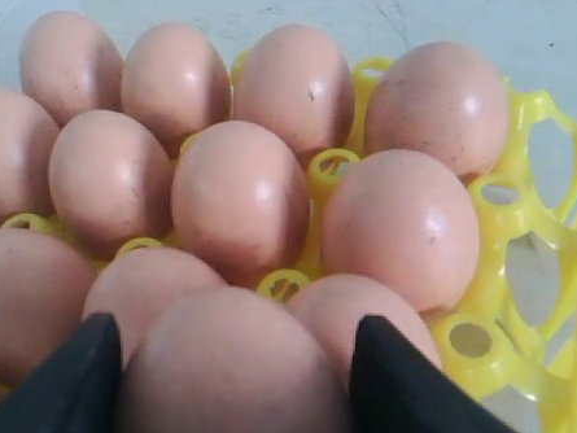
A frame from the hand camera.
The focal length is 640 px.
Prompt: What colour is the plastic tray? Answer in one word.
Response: Yellow

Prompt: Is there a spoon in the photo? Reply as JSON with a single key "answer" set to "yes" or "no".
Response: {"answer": "no"}

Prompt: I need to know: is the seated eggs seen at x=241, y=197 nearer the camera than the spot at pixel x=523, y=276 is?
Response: yep

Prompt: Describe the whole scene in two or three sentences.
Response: Rows of brown eggs sit in a yellow plastic tray on a pale surface, with some empty places along the right side. In the foreground, one more egg is between two dark, blurry gripper fingers at the bottom of the view.

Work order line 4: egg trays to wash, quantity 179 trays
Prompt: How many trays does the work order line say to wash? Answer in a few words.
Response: 179 trays

